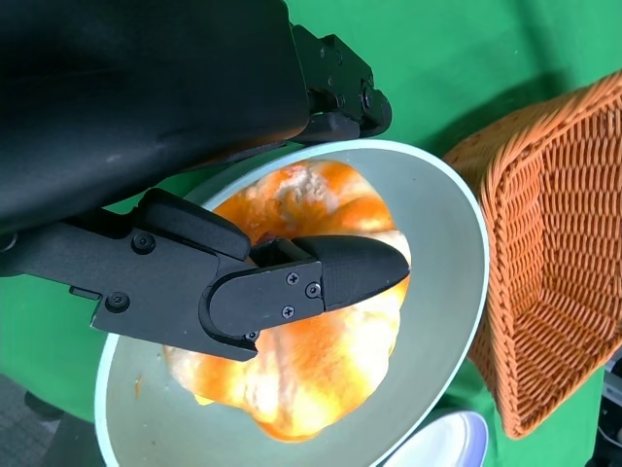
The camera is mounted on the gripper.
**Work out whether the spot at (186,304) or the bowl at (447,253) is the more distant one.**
bowl at (447,253)

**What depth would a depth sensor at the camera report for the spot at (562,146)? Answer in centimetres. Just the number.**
31.7

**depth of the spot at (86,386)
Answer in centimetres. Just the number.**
22.0

